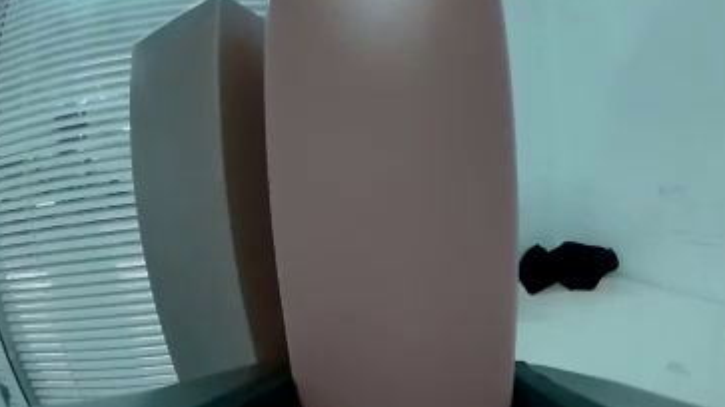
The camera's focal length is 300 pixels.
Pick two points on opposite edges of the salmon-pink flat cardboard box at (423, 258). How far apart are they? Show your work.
True size: about 5.3 cm
Edges: (275, 265), (517, 254)
Apparent size = sqrt((517 - 275)^2 + (265 - 254)^2) = 242 px
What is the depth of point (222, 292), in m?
0.090
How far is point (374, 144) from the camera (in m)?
0.058
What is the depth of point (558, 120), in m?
0.719
